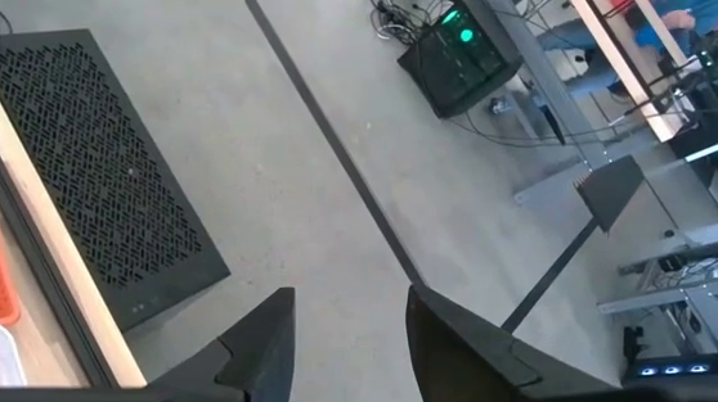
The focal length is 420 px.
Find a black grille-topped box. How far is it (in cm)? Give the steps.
Position in the image: (149, 254)
Endpoints: (33, 33), (175, 302)
Apparent size = sqrt((175 - 33)**2 + (302 - 33)**2) = 304 px
Physical size ~ 58.7 cm
Depth = focal length * physical size / apparent size = 420 * 58.7 / 304 = 81.1 cm
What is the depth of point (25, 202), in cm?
43.0
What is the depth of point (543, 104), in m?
2.90
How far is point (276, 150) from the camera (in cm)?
176.7
